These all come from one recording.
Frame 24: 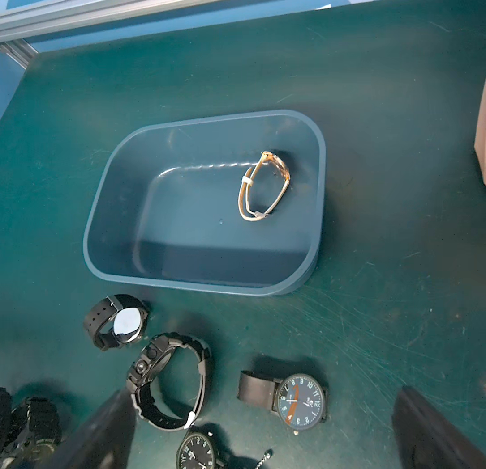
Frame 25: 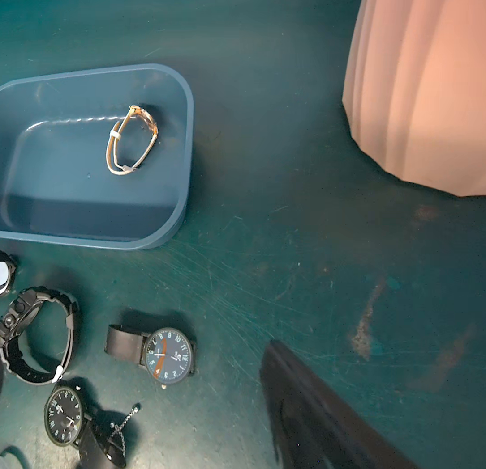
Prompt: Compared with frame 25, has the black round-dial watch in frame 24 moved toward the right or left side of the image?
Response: right

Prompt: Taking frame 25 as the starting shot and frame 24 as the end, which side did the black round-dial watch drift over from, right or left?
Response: left

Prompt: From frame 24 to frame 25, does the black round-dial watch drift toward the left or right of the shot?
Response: left

